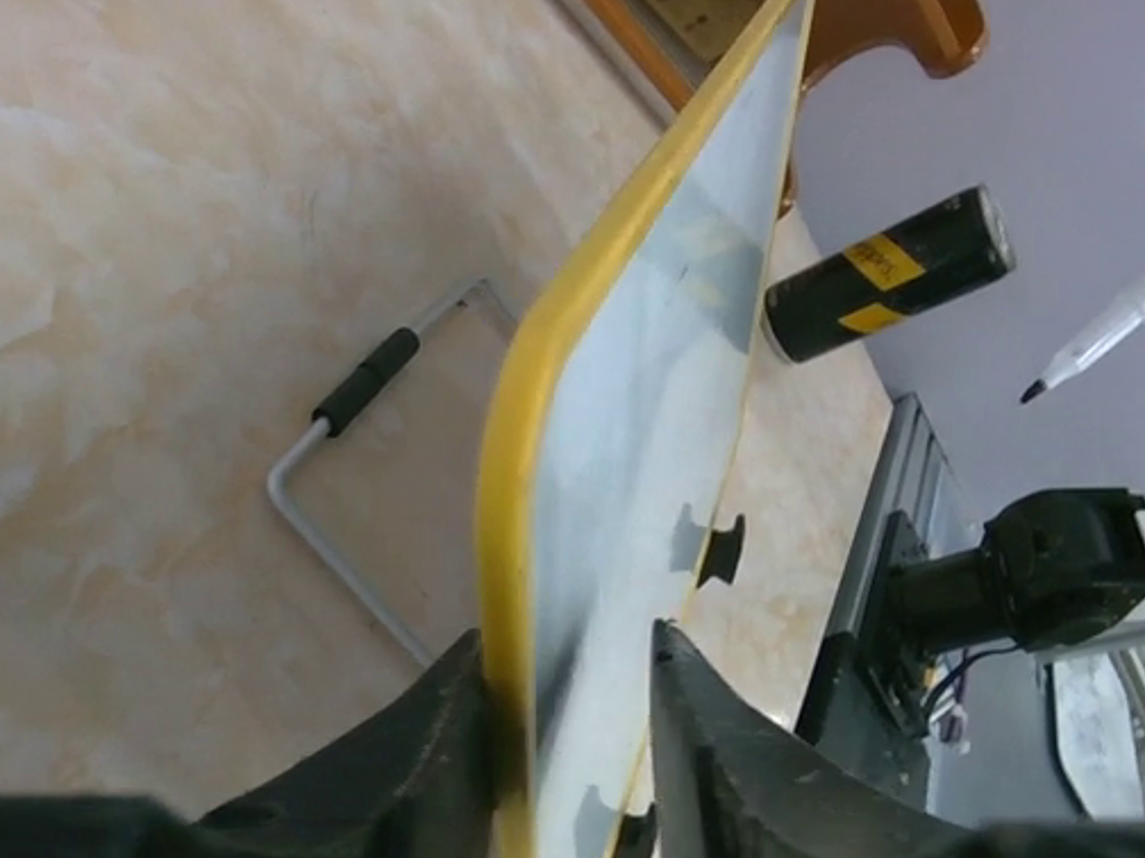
To keep the black grip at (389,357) in view, which half of the photo should you cover, the left or right?
=> right
To drag the black grip away from the centre of the photo, which way should it be pulled, right or left?
=> left
